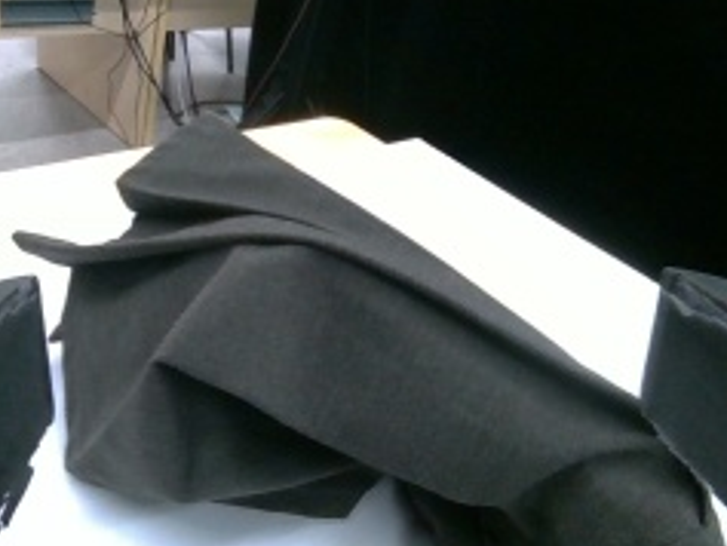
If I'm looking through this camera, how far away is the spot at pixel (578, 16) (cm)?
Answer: 129.3 centimeters
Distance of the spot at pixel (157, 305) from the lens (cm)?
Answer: 24.3 centimeters
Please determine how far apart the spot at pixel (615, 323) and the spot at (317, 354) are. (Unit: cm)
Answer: 33.3 centimeters
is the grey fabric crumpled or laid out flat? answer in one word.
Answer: crumpled
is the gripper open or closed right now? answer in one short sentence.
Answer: the gripper is open.
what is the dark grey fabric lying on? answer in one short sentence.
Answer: it's lying on a white table.
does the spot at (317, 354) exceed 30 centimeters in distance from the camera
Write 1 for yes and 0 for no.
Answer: 0
